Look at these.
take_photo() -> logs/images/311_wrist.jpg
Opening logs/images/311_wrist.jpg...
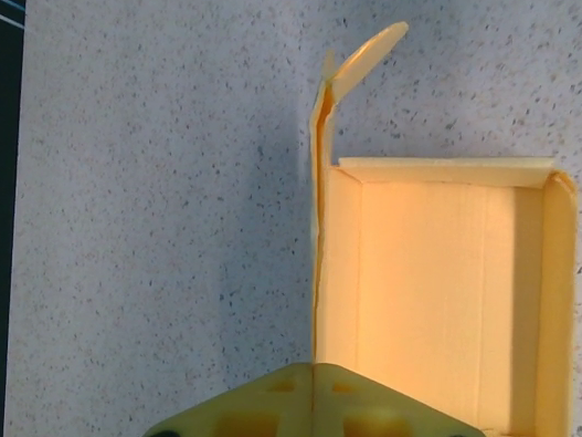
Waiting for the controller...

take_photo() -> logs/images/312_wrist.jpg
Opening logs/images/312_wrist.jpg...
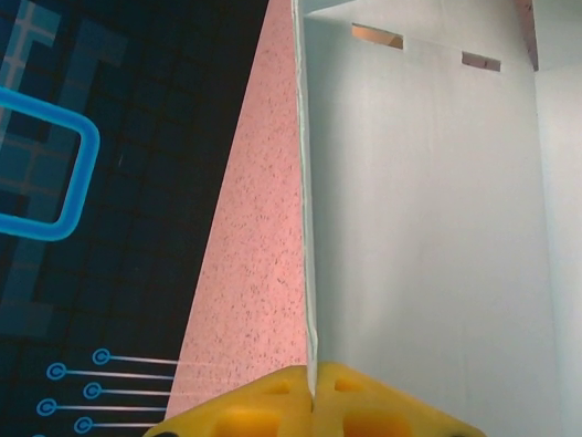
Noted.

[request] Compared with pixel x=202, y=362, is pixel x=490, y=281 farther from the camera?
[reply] no
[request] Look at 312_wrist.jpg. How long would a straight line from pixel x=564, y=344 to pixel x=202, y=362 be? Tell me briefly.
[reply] ~372 mm
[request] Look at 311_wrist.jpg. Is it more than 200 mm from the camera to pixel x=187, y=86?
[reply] yes
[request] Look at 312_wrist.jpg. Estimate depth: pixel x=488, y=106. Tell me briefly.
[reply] Around 144 mm.
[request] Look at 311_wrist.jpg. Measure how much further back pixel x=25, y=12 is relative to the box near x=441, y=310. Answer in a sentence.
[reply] I'd say 211 mm.
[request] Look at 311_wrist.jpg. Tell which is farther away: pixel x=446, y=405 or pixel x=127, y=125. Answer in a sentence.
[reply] Pixel x=127, y=125 is more distant.
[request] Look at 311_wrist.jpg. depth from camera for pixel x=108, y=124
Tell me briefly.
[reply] Looks like 383 mm.
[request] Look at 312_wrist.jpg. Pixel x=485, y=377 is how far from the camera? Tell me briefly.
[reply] Approximately 129 mm.
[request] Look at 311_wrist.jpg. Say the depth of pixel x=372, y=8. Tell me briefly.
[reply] 278 mm or so.
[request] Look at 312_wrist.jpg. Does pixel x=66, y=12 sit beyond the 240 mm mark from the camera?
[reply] yes
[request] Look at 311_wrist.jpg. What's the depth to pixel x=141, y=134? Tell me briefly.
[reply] Maybe 363 mm.
